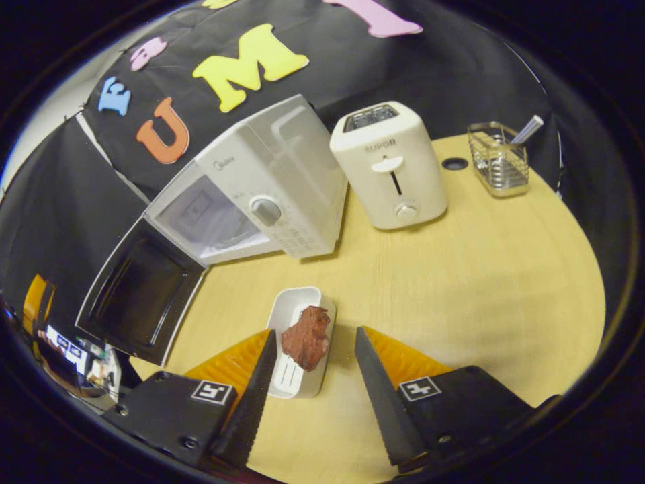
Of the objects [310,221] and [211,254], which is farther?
[211,254]

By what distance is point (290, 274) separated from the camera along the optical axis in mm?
354

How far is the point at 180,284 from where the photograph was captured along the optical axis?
44.1 cm

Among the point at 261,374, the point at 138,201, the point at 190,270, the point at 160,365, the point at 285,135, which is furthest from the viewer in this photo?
the point at 138,201

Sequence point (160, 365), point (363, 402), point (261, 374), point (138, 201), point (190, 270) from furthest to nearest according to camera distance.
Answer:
point (138, 201) → point (190, 270) → point (160, 365) → point (363, 402) → point (261, 374)

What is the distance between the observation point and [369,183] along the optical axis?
10.25 inches

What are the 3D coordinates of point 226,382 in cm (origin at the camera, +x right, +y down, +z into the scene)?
(-4.3, 7.4, 7.2)

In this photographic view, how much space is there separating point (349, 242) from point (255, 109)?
1.862 ft

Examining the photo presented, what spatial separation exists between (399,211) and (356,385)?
0.247m

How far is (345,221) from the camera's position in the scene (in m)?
0.384

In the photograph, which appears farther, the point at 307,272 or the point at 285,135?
the point at 307,272

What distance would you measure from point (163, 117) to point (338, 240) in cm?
86.7

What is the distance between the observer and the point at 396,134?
0.678 feet

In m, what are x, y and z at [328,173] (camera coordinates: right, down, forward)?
(0.012, -0.130, 0.341)

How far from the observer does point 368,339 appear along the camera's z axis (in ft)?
0.403

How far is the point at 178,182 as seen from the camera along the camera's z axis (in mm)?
289

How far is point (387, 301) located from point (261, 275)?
24.6 cm

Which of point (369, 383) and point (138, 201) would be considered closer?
point (369, 383)

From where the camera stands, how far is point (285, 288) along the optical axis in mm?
334

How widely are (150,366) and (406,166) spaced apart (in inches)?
29.05

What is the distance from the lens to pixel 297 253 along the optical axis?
32.5 cm

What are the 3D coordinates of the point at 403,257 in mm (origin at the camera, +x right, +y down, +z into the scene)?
(110, 23, 278)

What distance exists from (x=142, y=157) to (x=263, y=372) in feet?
3.541
